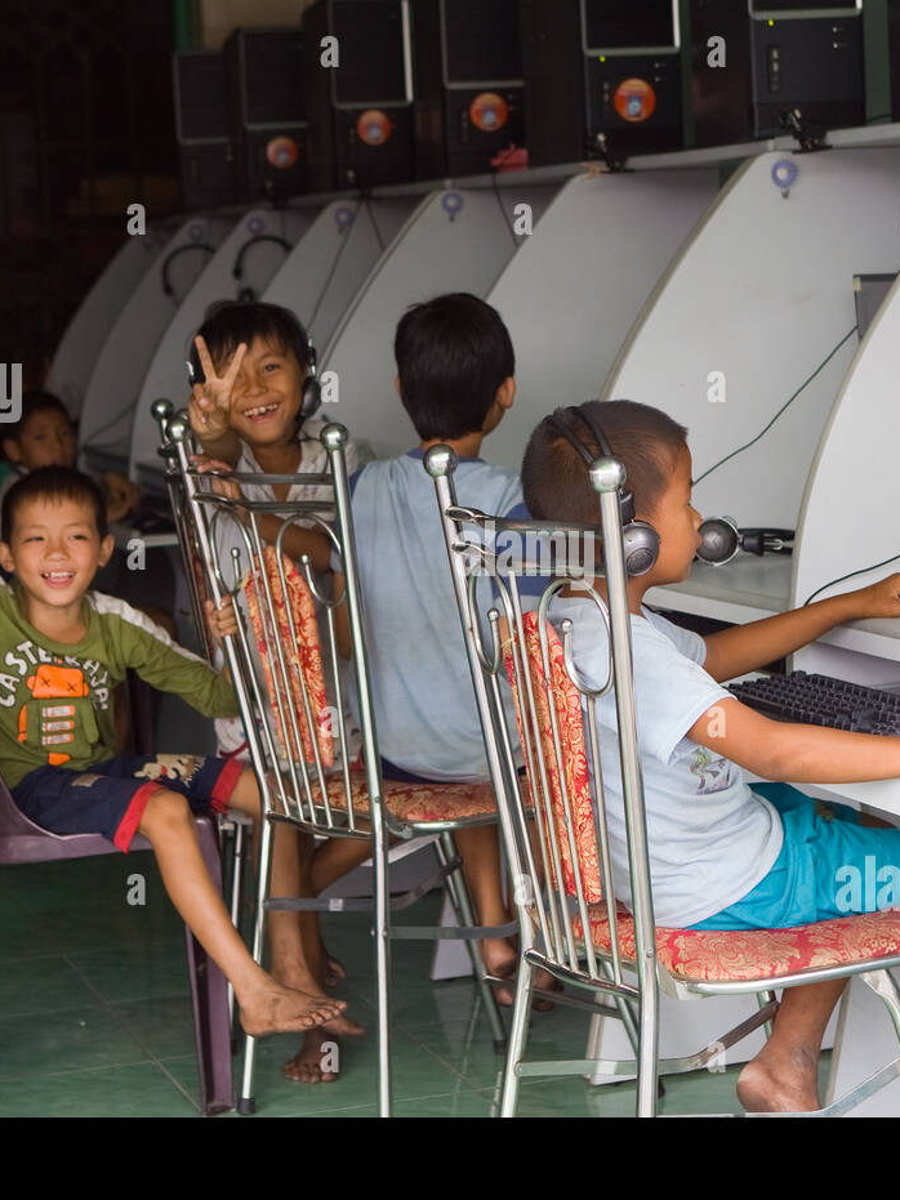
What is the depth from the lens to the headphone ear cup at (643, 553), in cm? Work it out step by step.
Opposite edges: (638, 520), (641, 576)
True size across the line of sight: about 4.9 cm
Size in pixels = sqrt((641 - 638)^2 + (576 - 520)^2) = 56 px
Focal length: about 2030 px
Distance = focal length * true size / size in pixels = 2030 * 4.9 / 56 = 177.6 cm
